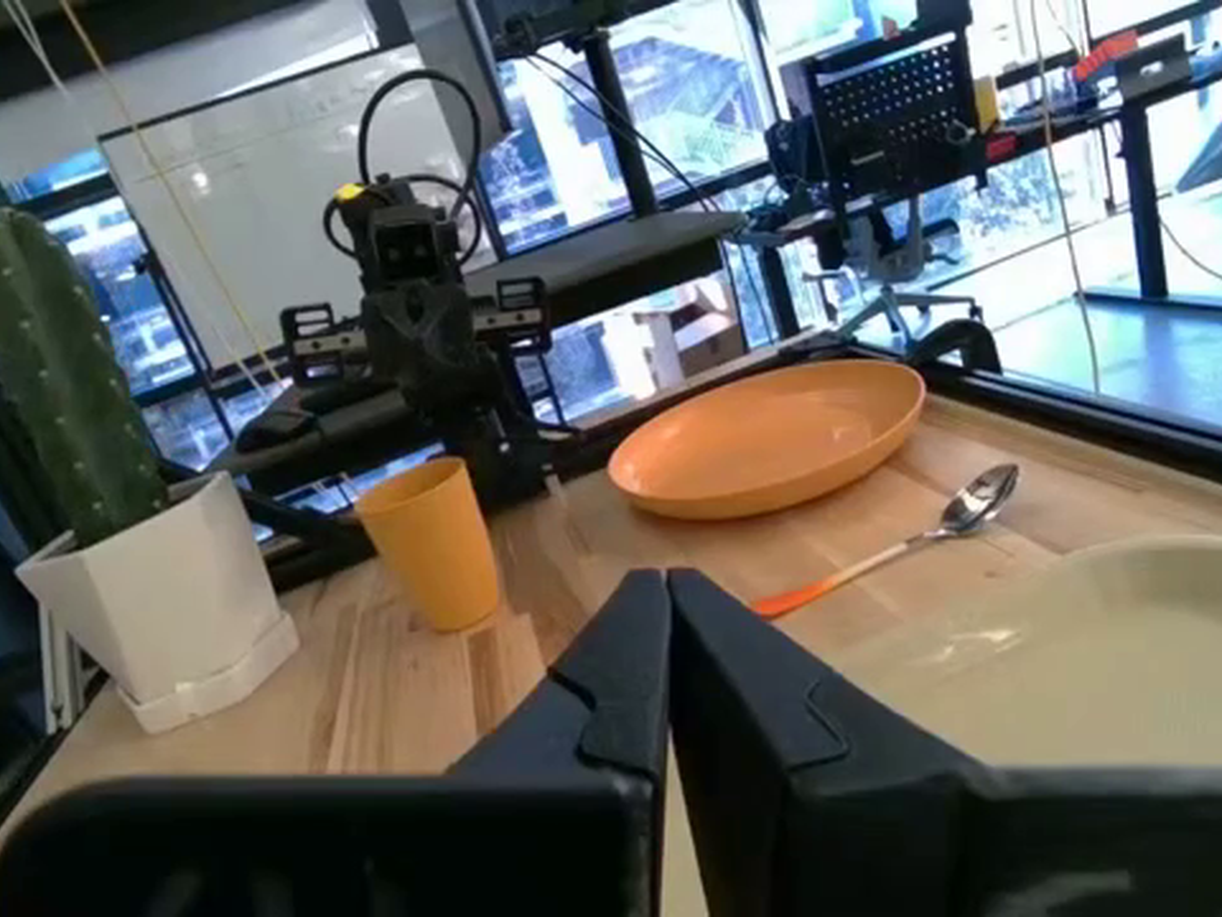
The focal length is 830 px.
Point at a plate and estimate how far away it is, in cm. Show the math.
Pixel: (790, 431)
Endpoints: (623, 490), (922, 391)
Apparent size = √((922 - 623)² + (490 - 391)²) = 315 px
Physical size ≈ 23.7 cm
Distance = focal length × physical size / apparent size = 830 × 23.7 / 315 = 62.4 cm
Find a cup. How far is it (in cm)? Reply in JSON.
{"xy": [416, 510], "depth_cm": 52.6}
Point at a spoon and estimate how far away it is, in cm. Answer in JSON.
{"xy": [976, 505], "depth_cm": 48.2}
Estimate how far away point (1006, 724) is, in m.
0.33
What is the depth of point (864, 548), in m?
0.49
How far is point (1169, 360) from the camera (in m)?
2.55
